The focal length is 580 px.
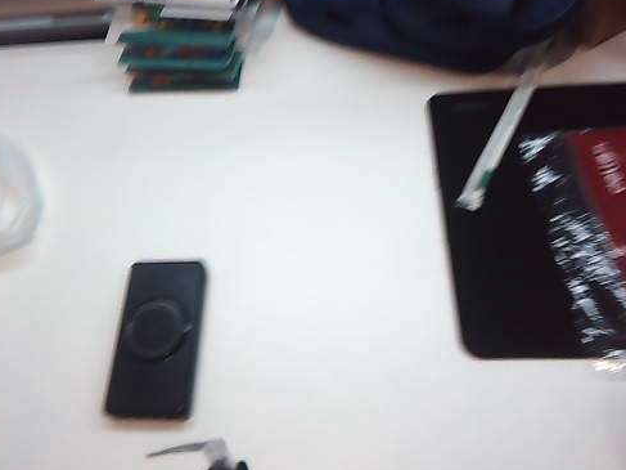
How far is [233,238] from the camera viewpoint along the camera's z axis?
1.804 feet

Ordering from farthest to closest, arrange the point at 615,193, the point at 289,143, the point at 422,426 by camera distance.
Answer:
1. the point at 289,143
2. the point at 615,193
3. the point at 422,426

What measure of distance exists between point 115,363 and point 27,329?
0.349ft

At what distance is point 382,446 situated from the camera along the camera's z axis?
43.8 centimetres

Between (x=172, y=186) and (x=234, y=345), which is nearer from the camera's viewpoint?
(x=234, y=345)

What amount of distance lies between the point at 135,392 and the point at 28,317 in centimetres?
14.4

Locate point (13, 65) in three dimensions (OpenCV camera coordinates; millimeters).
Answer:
(-376, -213, 723)

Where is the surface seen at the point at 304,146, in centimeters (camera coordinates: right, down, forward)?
(-0.9, -9.2, 60.5)

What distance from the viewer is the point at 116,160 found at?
61.8cm

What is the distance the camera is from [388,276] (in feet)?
1.685

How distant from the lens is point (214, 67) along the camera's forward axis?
64.3cm

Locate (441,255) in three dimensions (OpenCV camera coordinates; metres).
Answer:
(0.113, 0.018, 0.520)

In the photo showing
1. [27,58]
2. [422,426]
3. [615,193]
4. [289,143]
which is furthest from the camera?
[27,58]

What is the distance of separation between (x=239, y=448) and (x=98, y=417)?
0.122 metres

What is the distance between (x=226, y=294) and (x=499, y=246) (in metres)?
0.242

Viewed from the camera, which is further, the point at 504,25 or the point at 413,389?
the point at 504,25

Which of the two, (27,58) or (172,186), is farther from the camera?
(27,58)

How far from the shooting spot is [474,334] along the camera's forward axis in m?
0.476

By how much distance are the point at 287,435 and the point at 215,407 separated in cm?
6.3

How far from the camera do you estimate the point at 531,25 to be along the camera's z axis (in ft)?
1.867

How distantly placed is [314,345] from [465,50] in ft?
1.097

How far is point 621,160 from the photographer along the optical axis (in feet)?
1.809

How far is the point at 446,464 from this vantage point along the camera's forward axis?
42.7cm
